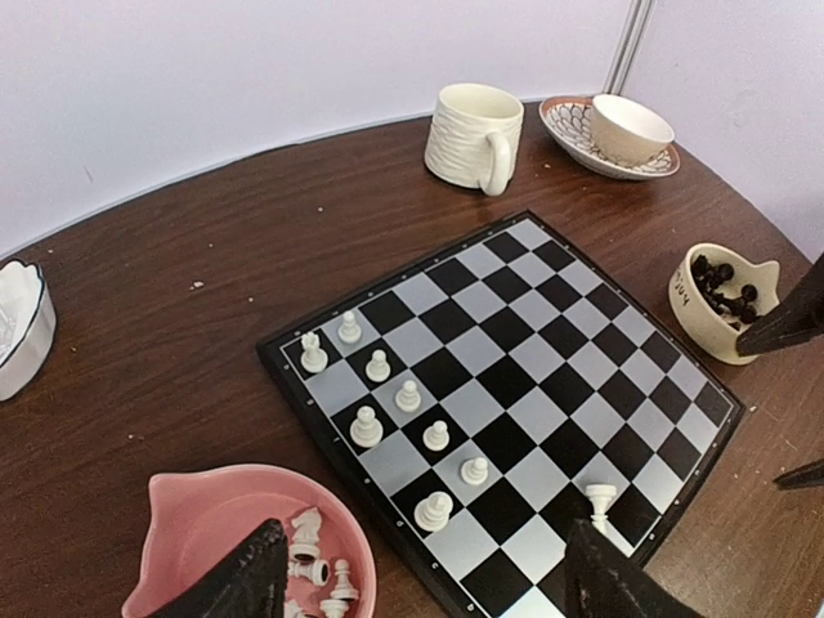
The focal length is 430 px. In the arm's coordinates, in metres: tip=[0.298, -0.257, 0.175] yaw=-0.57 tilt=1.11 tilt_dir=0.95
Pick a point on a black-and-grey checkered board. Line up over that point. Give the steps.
Black-and-grey checkered board: pixel (554, 380)
Spot straight below the gripper: (399, 588)
Error right in the image ≈ 0.104 m
Error up in the image ≈ 0.137 m
Image right, in the arm's axes = (cos(yaw), sin(yaw)) = (cos(-0.57), sin(-0.57)) = (0.842, -0.540)
Image up, in the arm's axes = (-sin(yaw), cos(yaw)) = (0.540, 0.842)
Move = error right × image right + error up × image up = 0.104 × (0.842, -0.540) + 0.137 × (0.540, 0.842) = (0.162, 0.059) m
New position = tip + move = (0.298, -0.257) + (0.162, 0.059) = (0.460, -0.198) m
Distance to move = √(0.162² + 0.059²) = 0.172 m
Lined up before the move (within 0.02 m)? 0.172 ≥ 0.02, so no
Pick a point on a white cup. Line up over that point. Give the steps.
White cup: pixel (473, 140)
Spot straight below the gripper: (399, 588)
Error right in the image ≈ 0.051 m
Error up in the image ≈ 0.370 m
Image right, in the arm's axes = (cos(yaw), sin(yaw)) = (cos(-0.57), sin(-0.57)) = (0.842, -0.540)
Image up, in the arm's axes = (-sin(yaw), cos(yaw)) = (0.540, 0.842)
Move = error right × image right + error up × image up = 0.051 × (0.842, -0.540) + 0.370 × (0.540, 0.842) = (0.243, 0.284) m
New position = tip + move = (0.298, -0.257) + (0.243, 0.284) = (0.541, 0.027) m
Distance to move = √(0.243² + 0.284²) = 0.374 m
Lined up before the move (within 0.02 m)? 0.374 ≥ 0.02, so no
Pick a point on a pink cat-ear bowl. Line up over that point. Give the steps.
Pink cat-ear bowl: pixel (204, 511)
Spot straight below the gripper: (399, 588)
Error right in the image ≈ -0.117 m
Error up in the image ≈ 0.029 m
Image right, in the arm's axes = (cos(yaw), sin(yaw)) = (cos(-0.57), sin(-0.57)) = (0.842, -0.540)
Image up, in the arm's axes = (-sin(yaw), cos(yaw)) = (0.540, 0.842)
Move = error right × image right + error up × image up = -0.117 × (0.842, -0.540) + 0.029 × (0.540, 0.842) = (-0.083, 0.088) m
New position = tip + move = (0.298, -0.257) + (-0.083, 0.088) = (0.215, -0.169) m
Distance to move = √((-0.083)² + 0.088²) = 0.121 m
Lined up before the move (within 0.02 m)? 0.121 ≥ 0.02, so no
